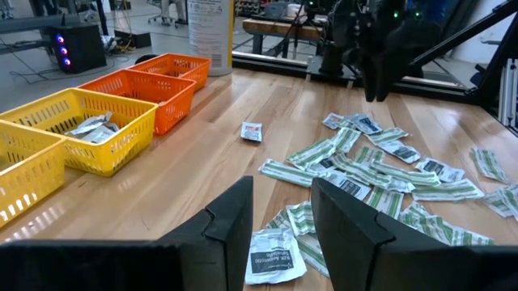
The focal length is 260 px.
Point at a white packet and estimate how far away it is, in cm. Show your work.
Pixel: (251, 128)
Edges: (241, 130), (261, 133)
Apparent size = √((261 - 241)² + (133 - 130)²) = 20 px
Real size ≈ 3.4 cm
Depth = focal length × real size / apparent size = 260 × 3.4 / 20 = 44.2 cm
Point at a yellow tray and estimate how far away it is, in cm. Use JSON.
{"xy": [54, 114], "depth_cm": 36.6}
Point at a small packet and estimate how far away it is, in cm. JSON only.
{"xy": [450, 174], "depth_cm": 36.9}
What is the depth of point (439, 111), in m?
0.58
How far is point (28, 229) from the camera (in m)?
0.24
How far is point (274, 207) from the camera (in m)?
0.29
